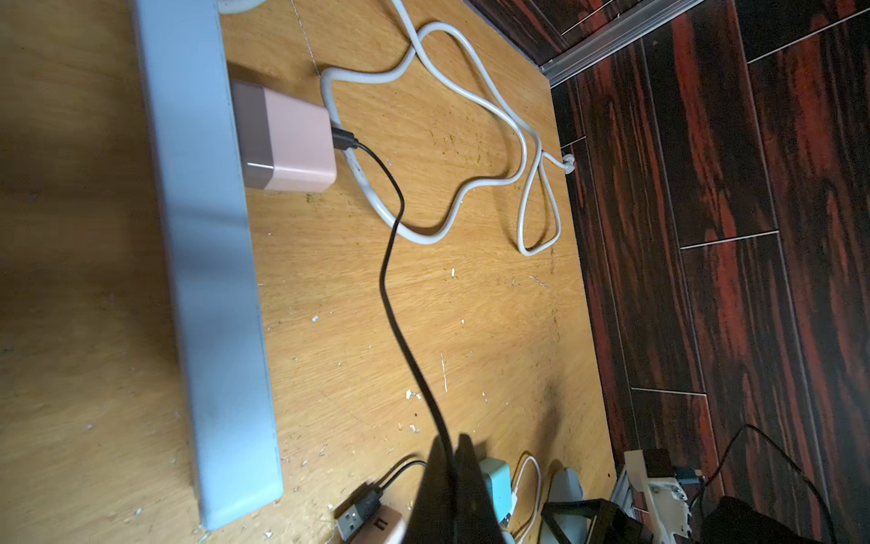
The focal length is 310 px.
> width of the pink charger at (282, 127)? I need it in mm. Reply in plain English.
The real width of the pink charger at (282, 127) is roughly 45 millimetres.
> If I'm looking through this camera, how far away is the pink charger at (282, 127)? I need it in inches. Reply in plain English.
In this image, the depth of the pink charger at (282, 127) is roughly 5.8 inches.
